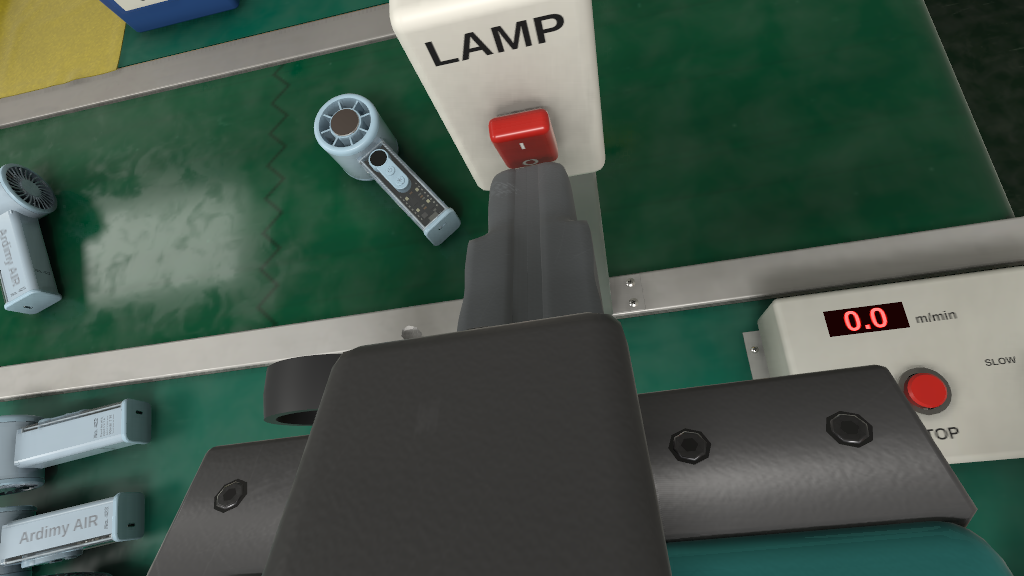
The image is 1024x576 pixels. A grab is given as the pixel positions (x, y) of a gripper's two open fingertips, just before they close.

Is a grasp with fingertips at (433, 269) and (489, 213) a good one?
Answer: No

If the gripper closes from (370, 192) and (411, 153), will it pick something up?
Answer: Yes

